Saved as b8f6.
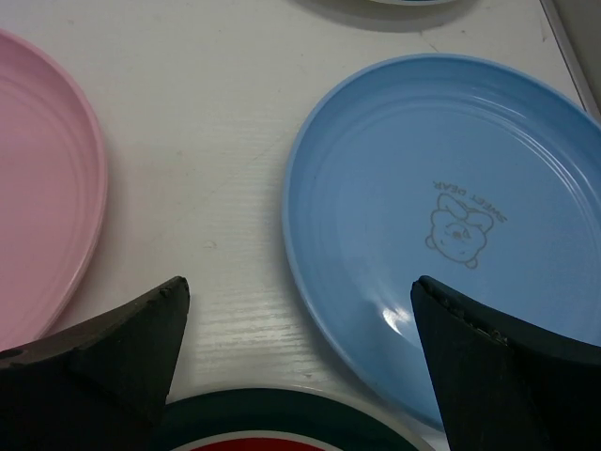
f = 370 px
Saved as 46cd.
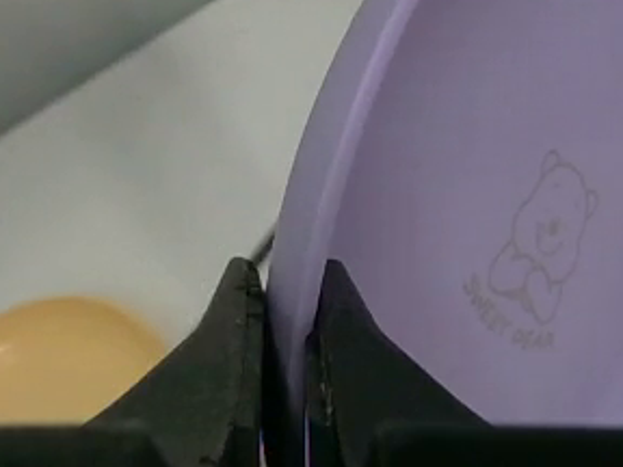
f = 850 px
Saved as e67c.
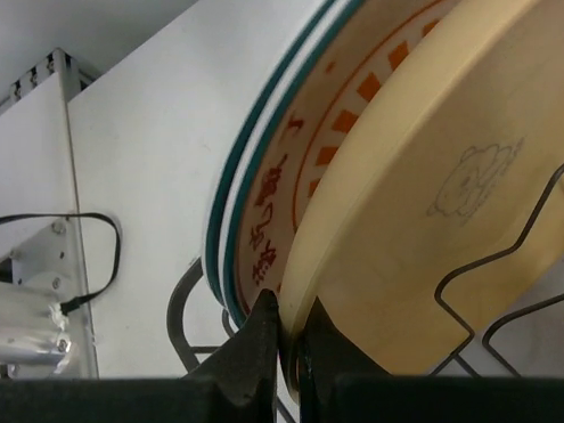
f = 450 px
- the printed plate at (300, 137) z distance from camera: 11 centimetres
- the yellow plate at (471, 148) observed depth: 14 centimetres
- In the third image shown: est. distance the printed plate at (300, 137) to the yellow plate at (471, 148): 7 centimetres
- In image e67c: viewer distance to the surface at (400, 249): 16 centimetres
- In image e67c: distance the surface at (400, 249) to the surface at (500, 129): 5 centimetres
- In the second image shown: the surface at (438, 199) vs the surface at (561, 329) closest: The surface at (438, 199)
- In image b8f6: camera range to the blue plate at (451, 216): 21 centimetres
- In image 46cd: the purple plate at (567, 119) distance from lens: 17 centimetres
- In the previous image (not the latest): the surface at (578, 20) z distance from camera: 16 centimetres
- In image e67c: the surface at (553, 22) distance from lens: 12 centimetres
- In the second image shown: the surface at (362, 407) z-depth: 8 centimetres
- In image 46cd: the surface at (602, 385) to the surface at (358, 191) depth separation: 6 centimetres
